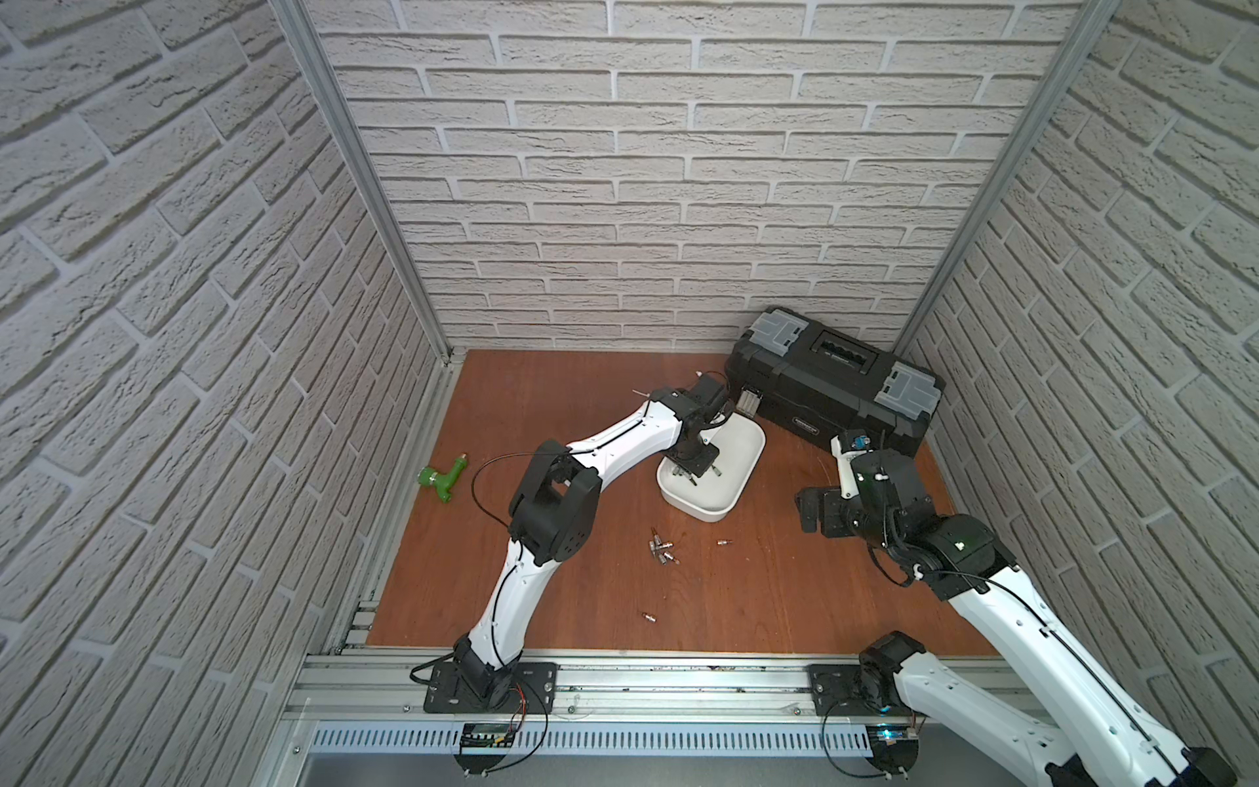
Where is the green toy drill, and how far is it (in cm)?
(442, 482), 97.3 cm
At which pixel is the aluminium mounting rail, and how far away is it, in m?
(590, 688), 0.766 m
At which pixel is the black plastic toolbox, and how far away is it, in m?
(890, 404), 0.901 m
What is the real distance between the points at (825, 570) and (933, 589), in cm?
39.5
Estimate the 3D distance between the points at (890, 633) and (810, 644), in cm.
14.5
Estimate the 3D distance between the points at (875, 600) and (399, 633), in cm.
83.4
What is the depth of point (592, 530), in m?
0.602
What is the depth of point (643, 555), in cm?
89.5
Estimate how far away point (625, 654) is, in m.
0.808
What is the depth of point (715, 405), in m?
0.788
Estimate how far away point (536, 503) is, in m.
0.574
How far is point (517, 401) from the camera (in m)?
1.132
